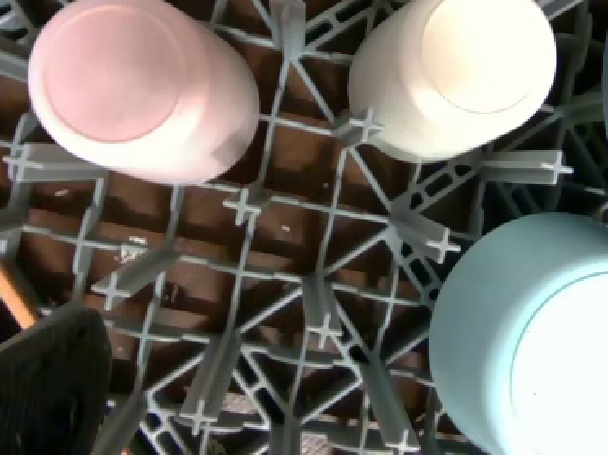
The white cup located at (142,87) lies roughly 0.114m from the fingertips.
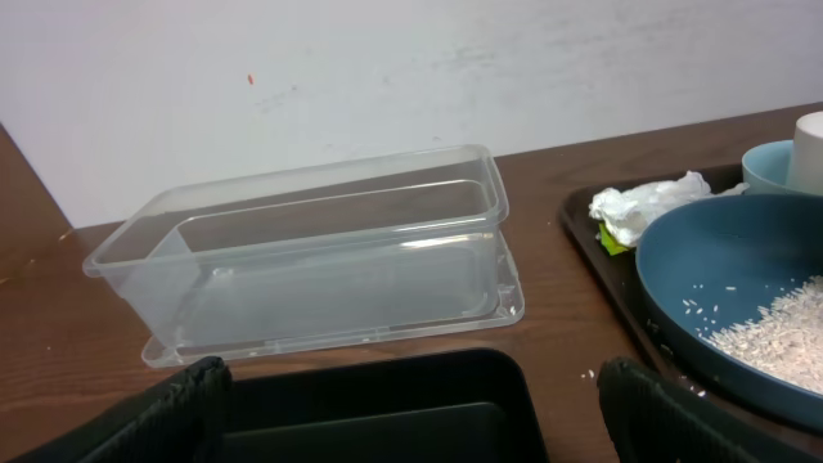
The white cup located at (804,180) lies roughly 0.405m from the fingertips.
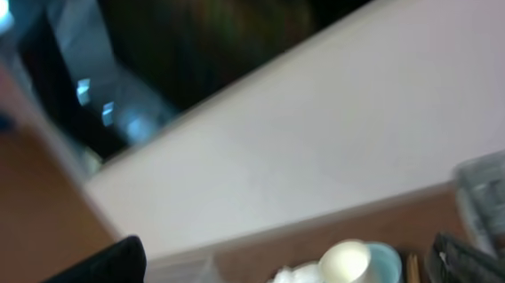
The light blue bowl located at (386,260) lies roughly 0.377m from the fingertips.
